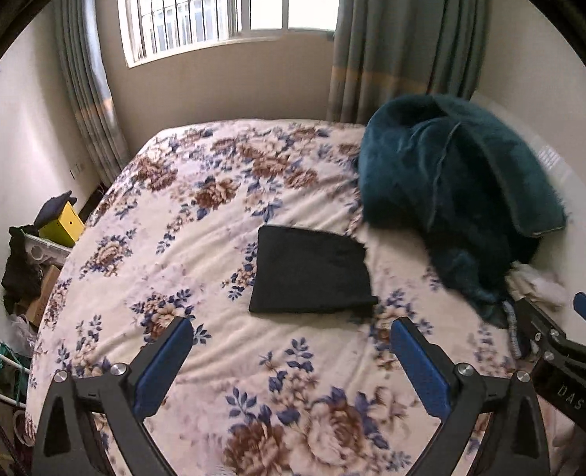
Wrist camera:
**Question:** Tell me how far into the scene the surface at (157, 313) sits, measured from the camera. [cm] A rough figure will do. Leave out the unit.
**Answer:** 51

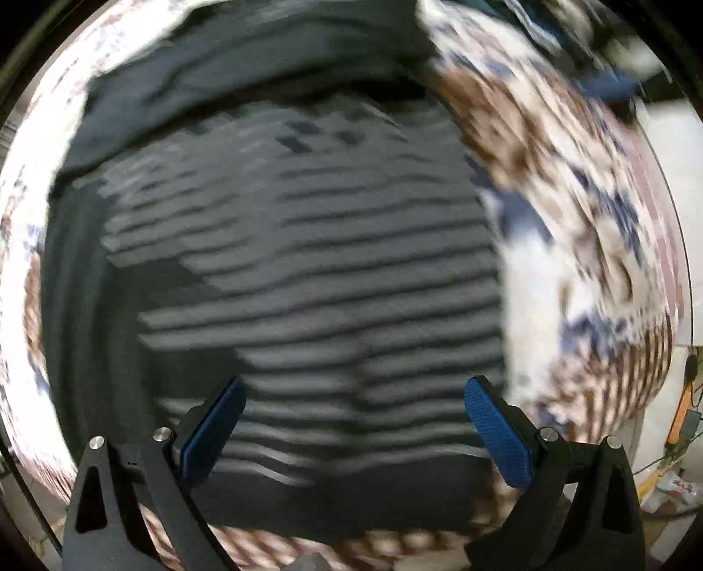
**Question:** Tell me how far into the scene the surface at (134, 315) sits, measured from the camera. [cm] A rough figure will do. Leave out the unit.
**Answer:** 14

